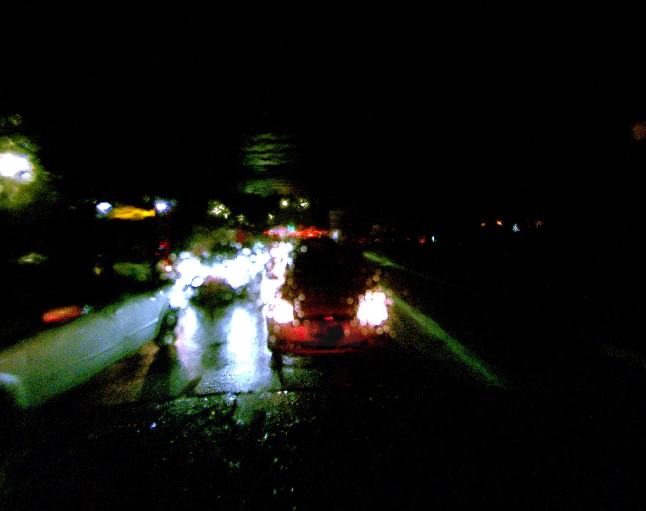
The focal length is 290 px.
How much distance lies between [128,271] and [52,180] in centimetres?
1326

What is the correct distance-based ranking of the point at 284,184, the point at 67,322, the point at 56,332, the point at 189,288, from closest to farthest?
the point at 56,332
the point at 67,322
the point at 189,288
the point at 284,184

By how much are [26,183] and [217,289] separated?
10.2 meters

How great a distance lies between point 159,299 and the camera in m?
4.23

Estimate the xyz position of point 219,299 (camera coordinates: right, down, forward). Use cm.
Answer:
(-292, 122, 831)

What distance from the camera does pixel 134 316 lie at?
3633 mm

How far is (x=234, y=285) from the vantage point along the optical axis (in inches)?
329

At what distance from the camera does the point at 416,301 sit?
674 cm

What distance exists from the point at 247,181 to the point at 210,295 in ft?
35.6

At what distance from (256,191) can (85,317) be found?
61.6ft

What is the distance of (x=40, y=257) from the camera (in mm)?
12328

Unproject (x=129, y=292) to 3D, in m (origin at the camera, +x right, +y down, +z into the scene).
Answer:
(-2.74, 0.51, 4.19)

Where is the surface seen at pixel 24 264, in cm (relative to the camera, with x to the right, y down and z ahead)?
(-1177, 33, 1170)

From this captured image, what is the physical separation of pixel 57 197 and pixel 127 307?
1375 cm

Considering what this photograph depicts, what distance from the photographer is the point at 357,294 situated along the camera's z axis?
4153 millimetres

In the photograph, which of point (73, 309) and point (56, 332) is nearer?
point (56, 332)

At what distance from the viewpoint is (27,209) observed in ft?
38.4

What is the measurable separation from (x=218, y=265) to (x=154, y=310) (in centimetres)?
433

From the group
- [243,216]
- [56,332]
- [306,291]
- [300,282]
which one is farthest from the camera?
[243,216]

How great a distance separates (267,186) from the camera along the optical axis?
18.7m

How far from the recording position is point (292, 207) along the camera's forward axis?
7950 centimetres

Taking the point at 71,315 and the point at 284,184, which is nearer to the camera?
the point at 71,315

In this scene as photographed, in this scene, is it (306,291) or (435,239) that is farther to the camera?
(435,239)
